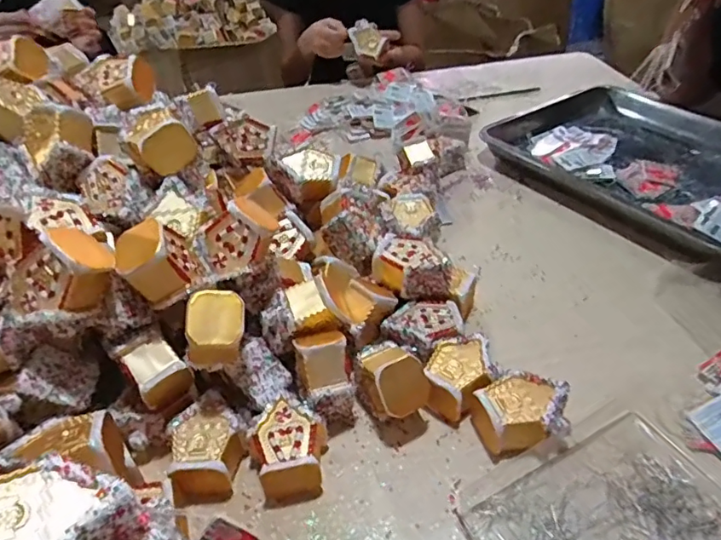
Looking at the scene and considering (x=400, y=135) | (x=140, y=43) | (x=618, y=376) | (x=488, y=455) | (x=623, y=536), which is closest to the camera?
(x=623, y=536)

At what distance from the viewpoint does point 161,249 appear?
16.55 inches

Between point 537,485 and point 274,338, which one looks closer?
point 537,485

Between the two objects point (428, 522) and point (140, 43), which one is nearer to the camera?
point (428, 522)

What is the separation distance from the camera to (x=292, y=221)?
0.58 metres

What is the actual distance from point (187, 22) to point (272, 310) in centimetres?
174.0

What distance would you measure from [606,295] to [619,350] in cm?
8.4

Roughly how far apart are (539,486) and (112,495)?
33.6 cm

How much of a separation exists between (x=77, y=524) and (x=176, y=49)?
1762 millimetres

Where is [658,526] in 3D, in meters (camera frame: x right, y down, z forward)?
(0.236, 0.204, 0.413)

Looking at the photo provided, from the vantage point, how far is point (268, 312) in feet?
1.63

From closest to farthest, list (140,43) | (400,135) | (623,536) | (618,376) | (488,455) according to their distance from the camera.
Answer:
(623,536) → (488,455) → (618,376) → (400,135) → (140,43)

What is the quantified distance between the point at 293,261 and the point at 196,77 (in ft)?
4.88

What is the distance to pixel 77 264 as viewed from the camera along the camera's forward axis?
1.292 ft

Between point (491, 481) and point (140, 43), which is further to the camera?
point (140, 43)

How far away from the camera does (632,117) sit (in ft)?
3.00

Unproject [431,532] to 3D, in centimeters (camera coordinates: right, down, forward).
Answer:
(5.8, 21.3, 42.1)

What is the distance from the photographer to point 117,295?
0.43m

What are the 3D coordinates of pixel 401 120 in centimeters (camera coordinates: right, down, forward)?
(7.3, -26.4, 91.9)

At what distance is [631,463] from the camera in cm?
45.5

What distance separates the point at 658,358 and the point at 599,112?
0.57 metres

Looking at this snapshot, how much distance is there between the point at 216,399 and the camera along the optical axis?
477mm

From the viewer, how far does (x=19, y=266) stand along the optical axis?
0.40m
